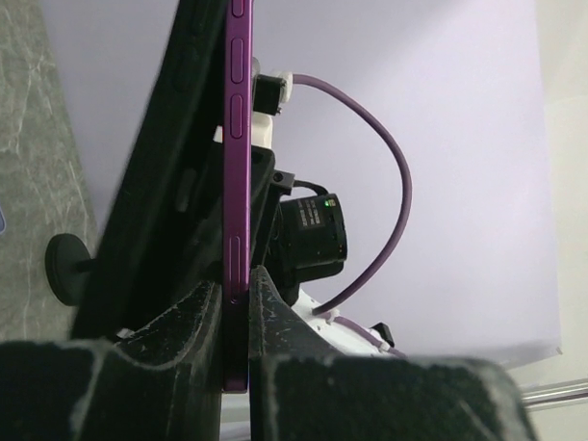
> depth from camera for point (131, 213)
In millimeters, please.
128 mm
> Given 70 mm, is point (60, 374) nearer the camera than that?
yes
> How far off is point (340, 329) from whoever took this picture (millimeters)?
438 mm
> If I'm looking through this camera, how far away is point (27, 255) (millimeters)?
509 mm
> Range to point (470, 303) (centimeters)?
88.3 cm
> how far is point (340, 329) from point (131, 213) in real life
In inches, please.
13.6 in
